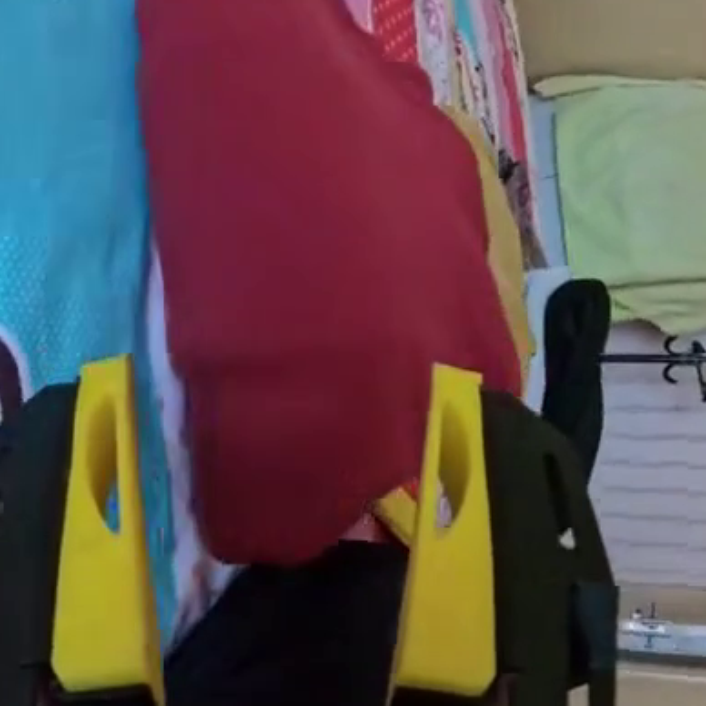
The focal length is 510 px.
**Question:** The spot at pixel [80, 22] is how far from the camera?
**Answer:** About 0.17 m.

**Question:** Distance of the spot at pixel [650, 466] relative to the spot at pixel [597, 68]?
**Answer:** Estimated: 1.83 m.

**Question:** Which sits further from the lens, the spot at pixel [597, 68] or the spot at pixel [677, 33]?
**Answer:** The spot at pixel [597, 68], I'd say.

